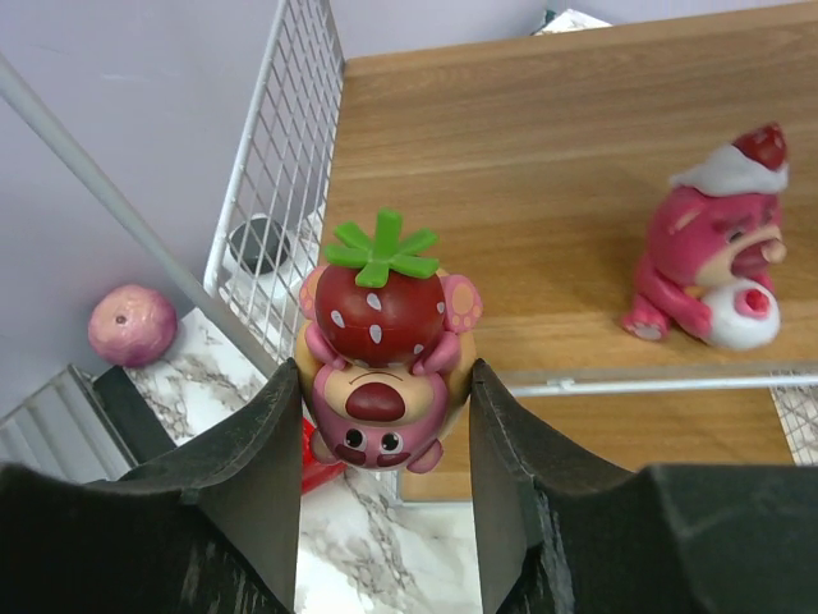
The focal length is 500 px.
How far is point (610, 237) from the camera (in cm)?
19.3
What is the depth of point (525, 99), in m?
0.24
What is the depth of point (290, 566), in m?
0.11
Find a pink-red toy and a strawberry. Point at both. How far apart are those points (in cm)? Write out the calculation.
Pink-red toy: pixel (713, 233), depth ≈ 13.1 cm
Strawberry: pixel (378, 293), depth ≈ 11.4 cm
Difference in the image plane ≈ 8.8 cm
Depth difference = 13.1 − 11.4 = 1.7 cm
Distance = √(difference in the image plane² + depth difference²) = √(8.8² + 1.7²) = 9.0 cm
